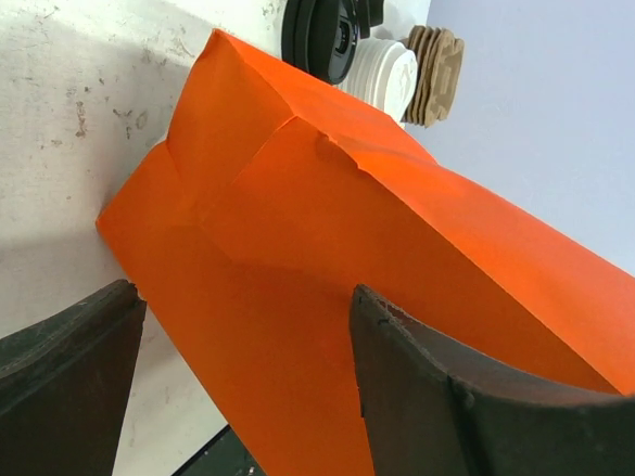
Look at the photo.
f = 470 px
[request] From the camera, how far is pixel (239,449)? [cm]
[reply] 44.9 centimetres
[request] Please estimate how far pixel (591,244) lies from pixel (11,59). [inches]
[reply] 33.1 inches
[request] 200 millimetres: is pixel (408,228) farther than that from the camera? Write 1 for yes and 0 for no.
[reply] 0
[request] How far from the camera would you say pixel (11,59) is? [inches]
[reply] 6.2 inches
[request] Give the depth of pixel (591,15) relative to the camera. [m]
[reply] 0.760 metres
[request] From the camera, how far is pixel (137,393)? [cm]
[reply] 27.7 centimetres
